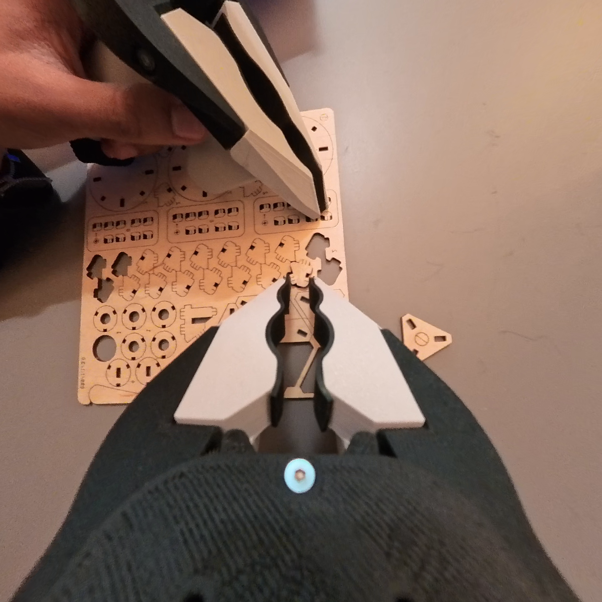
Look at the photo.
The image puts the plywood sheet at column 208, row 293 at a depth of 16.5 cm.
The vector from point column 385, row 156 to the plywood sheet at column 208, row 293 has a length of 14.5 cm.
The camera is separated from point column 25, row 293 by 18.2 cm.
